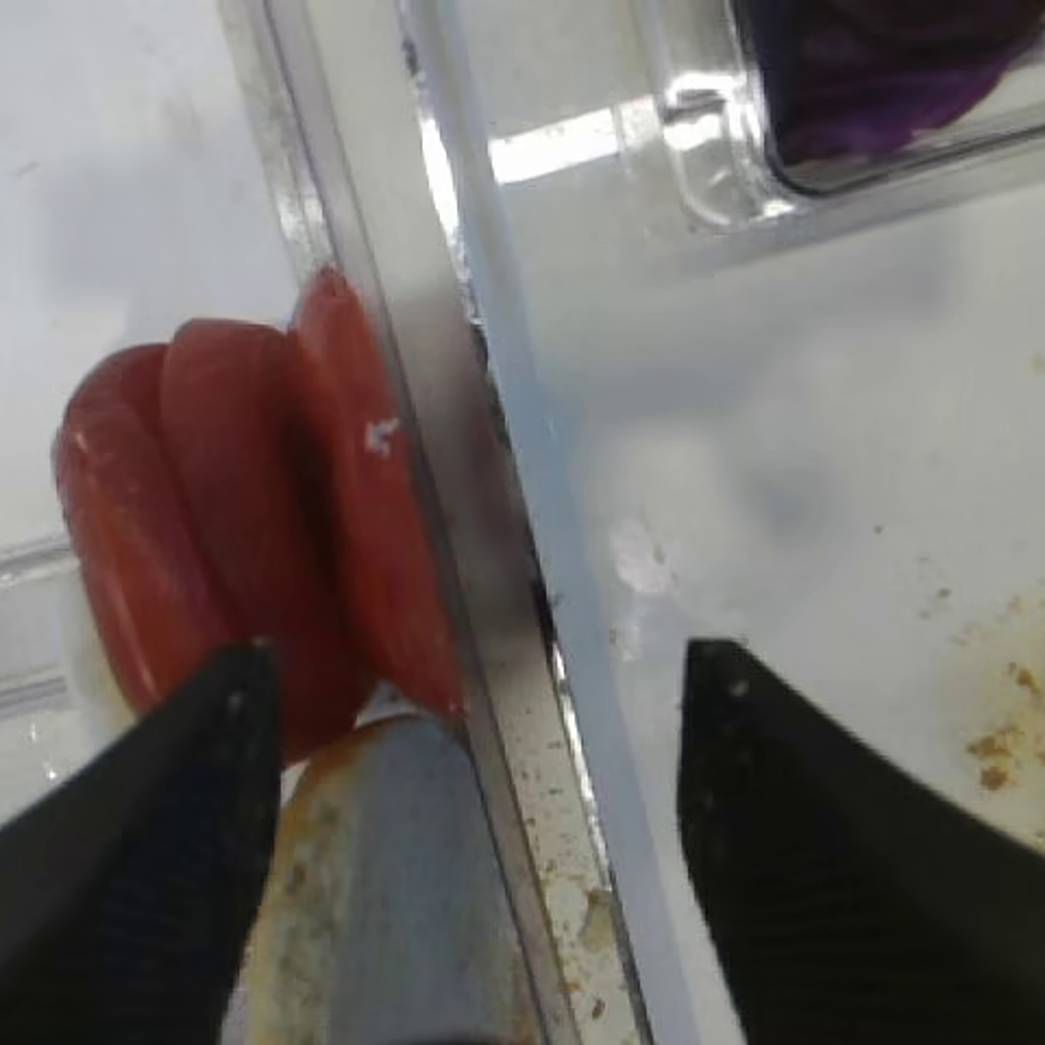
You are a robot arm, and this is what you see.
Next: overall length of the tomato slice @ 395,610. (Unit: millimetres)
roughly 72 mm
